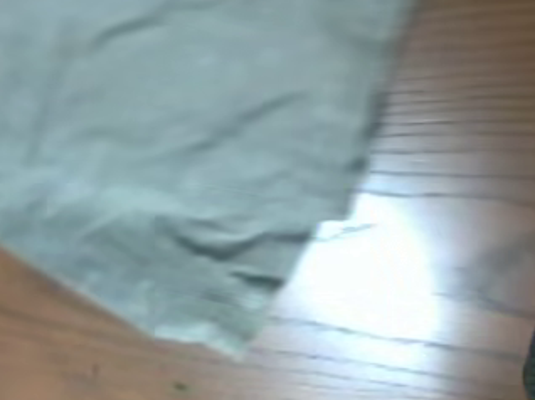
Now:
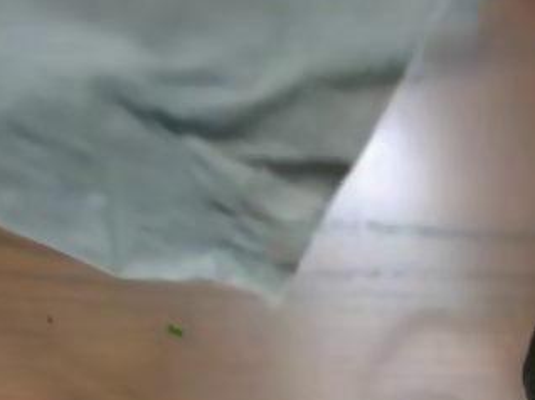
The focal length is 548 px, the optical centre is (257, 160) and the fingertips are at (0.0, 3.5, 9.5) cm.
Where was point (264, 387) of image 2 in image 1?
out of view
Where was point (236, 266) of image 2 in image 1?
[219, 334]
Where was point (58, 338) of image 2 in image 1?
[98, 384]
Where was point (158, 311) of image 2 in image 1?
[171, 370]
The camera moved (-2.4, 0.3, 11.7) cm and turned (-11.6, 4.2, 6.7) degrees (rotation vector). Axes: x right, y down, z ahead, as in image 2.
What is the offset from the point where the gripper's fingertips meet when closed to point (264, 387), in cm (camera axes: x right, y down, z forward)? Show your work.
Same point in image 1: out of view, so can't triangulate
Depth ~ 23.3 cm
Right of the camera = (x - centre x) * depth / focal length = (264 - 257) * 23.3 / 548 = 0.3 cm
Down from the camera = (y - centre y) * depth / focal length = (387 - 160) * 23.3 / 548 = 9.7 cm
From the fingertips = (right, down, depth) - fingertips = (0.3, 9.7, 23.3) - (0.0, 3.5, 9.5) = (0.3, 6.2, 13.8) cm
Between the fingers? no
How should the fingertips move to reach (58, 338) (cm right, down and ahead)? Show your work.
Same point in image 1: (98, 384)
Lens distortion: small
Corrected for the turn = (98, 384) rotated by (11.6, -4.2, -6.7) degrees = (85, 285)
Shift in y = 285 - 338 = -53 px
Pixels from centre = 285 - 160 = 125 px
Depth = (focal length * move down - pixels from centre * move ahead) / shift = (548 * 0.3 - 125 * 11.7) / (-53) = (164.4 - 1462.5) / (-53) = -1298.1 / (-53) = 24.5 cm
Right of the camera = (x - centre x) * depth / focal length = (58 - 257) * 24.5 / 548 = -8.9 cm
Down from the camera = (y - centre y) * depth / focal length = (338 - 160) * 24.5 / 548 = 8.0 cm
From the fingertips = (right, down, depth) - fingertips = (-8.9, 8.0, 24.5) - (0.0, 3.5, 9.5) = (-8.9, 4.5, 15.0) cm
Between the fingers? no
